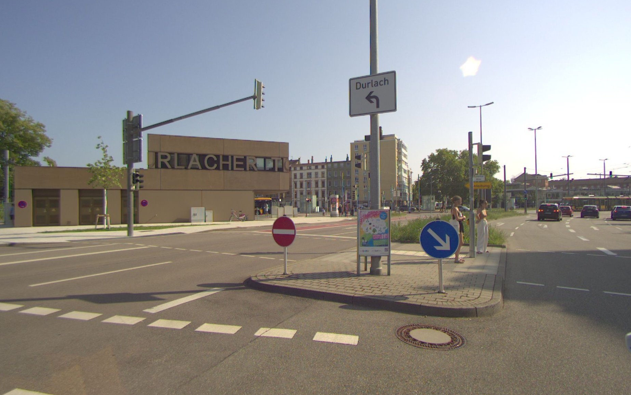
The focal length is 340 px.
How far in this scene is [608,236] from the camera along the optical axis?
627 inches

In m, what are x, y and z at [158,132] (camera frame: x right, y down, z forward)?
(-13.77, -5.50, 29.59)

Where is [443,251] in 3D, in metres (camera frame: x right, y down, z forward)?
(2.00, 0.81, 5.29)

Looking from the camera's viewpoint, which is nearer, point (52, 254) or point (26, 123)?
point (52, 254)

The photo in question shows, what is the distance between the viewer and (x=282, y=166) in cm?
3391

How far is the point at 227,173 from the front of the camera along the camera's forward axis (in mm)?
31854

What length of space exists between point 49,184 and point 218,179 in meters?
12.9

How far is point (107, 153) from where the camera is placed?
2187 cm

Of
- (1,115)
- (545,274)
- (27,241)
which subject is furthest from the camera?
(1,115)

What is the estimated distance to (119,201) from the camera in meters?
28.6

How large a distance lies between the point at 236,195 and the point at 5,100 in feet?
201

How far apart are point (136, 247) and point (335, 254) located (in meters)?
6.49

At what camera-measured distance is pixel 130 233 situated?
56.9ft

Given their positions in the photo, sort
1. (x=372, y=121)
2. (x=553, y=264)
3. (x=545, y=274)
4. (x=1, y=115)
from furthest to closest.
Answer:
(x=1, y=115), (x=553, y=264), (x=545, y=274), (x=372, y=121)

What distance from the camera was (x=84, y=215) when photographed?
1091 inches

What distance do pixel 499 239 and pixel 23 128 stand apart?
75.3 m

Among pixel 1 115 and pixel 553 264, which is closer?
pixel 553 264

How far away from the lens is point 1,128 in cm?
6070

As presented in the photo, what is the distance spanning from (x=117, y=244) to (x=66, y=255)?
220 centimetres

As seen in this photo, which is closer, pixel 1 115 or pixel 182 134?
pixel 182 134

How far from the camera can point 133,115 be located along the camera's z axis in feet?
58.0

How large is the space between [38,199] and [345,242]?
26694 mm

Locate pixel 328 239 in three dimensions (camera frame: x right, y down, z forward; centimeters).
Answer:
(51, 168, 1398)
